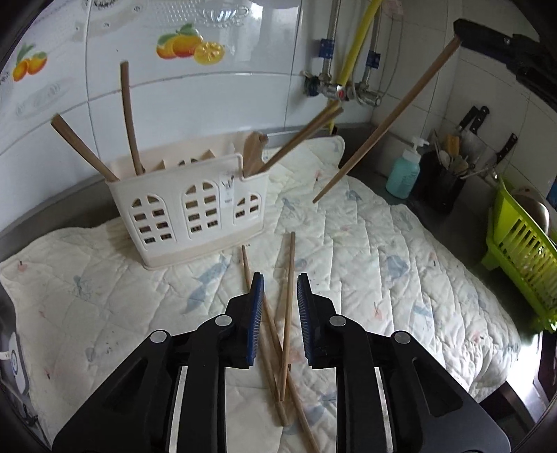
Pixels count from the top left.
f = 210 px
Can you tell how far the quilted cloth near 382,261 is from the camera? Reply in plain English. The distance between the lens and the quilted cloth near 382,261 is 0.308 m.
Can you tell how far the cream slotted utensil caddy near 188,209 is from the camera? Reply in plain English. The distance between the lens and the cream slotted utensil caddy near 188,209 is 0.224 m.
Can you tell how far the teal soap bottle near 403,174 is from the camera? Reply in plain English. The distance between the lens and the teal soap bottle near 403,174 is 0.441 m.
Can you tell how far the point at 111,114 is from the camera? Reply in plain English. The distance between the lens and the point at 111,114 is 0.186 m.
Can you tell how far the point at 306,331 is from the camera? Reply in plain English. The distance between the lens and the point at 306,331 is 0.080 m.
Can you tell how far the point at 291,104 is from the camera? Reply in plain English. The distance between the lens and the point at 291,104 is 0.364 m.
